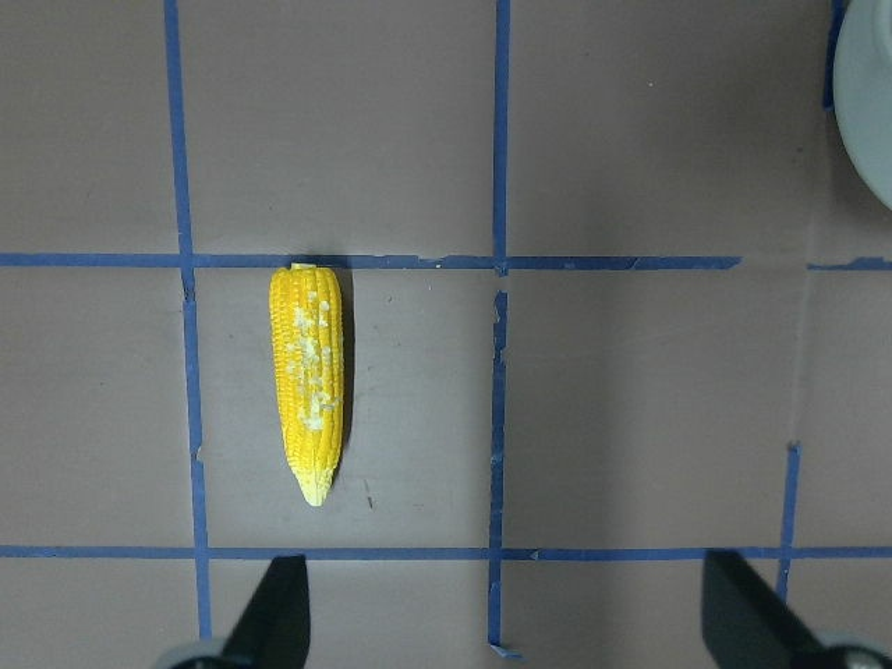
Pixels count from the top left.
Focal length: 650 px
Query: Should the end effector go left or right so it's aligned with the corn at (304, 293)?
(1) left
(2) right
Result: 1
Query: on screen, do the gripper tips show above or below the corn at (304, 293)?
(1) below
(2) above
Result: 1
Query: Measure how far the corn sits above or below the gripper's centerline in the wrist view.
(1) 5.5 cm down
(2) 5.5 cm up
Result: 2
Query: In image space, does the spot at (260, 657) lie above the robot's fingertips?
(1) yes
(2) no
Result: 2
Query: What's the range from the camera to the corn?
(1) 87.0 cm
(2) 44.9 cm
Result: 2
